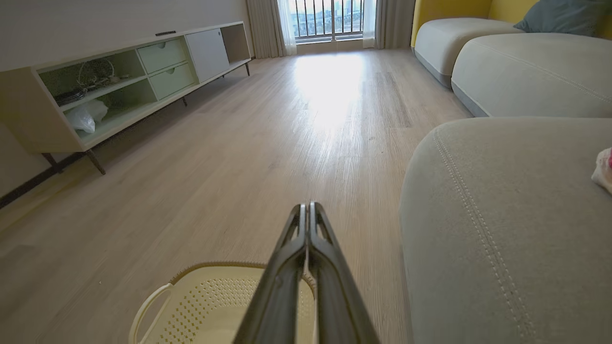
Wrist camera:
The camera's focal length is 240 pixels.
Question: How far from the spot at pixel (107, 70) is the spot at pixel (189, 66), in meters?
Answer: Looks like 0.504 meters.

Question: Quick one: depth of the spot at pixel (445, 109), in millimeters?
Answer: Roughly 1293 millimeters from the viewpoint.

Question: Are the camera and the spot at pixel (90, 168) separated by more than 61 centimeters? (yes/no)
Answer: yes

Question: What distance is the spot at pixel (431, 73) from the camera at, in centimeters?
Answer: Its depth is about 174.9 centimeters.

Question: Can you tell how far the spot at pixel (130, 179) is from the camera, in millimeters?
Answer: 1065 millimeters.

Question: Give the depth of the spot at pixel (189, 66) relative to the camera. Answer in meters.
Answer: Looks like 1.601 meters.

